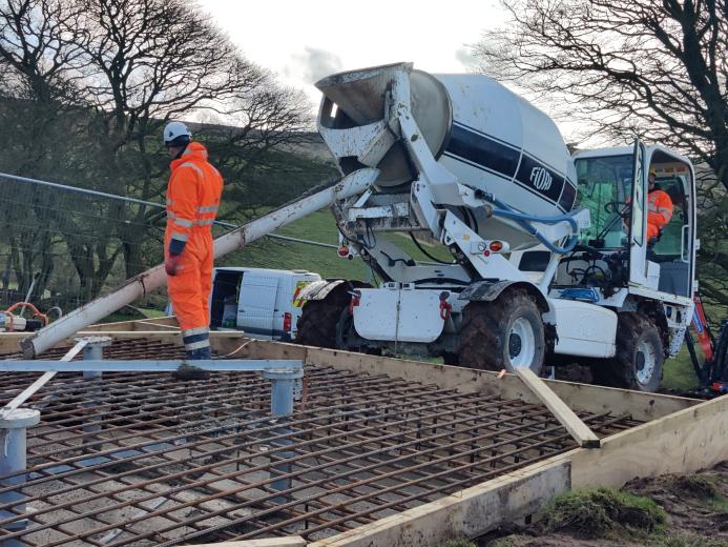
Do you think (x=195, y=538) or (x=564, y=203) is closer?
(x=195, y=538)

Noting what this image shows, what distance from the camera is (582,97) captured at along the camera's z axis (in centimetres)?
1422

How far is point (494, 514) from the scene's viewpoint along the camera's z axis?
2887 millimetres

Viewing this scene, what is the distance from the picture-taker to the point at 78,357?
17.5 feet

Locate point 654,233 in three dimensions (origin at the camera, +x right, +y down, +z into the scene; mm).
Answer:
(3440, -478, 9094)

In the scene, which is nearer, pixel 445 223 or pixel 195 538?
pixel 195 538

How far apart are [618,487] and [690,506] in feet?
1.06

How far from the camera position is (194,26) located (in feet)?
56.4

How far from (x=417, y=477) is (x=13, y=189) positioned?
6.48m

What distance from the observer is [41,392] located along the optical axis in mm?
4508

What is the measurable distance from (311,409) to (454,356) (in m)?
3.27

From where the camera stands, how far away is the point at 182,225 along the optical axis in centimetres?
566

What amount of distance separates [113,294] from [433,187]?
10.2ft

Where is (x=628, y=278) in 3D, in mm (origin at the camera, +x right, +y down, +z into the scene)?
(2855, 51, 8297)

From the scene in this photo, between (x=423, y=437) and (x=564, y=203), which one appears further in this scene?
(x=564, y=203)

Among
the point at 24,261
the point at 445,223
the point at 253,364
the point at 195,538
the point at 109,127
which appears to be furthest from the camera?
the point at 109,127

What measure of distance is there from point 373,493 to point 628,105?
490 inches

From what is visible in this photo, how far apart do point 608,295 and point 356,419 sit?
188 inches

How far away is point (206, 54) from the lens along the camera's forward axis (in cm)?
1770

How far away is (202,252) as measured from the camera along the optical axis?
5840 millimetres

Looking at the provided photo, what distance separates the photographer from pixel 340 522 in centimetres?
272

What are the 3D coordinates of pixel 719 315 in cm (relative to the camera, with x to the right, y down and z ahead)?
(676, 79, 1464)

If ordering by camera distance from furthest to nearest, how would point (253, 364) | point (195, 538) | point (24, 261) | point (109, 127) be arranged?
point (109, 127), point (24, 261), point (253, 364), point (195, 538)
